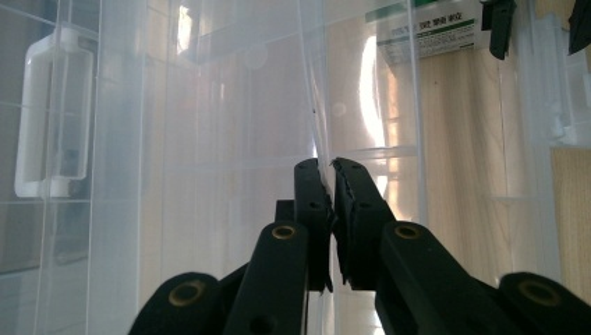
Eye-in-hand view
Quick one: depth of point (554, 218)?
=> 21.7 centimeters.
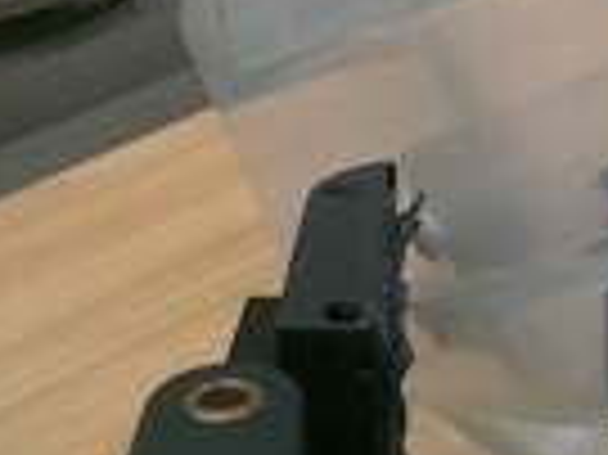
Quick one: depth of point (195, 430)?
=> 7.2 centimeters.
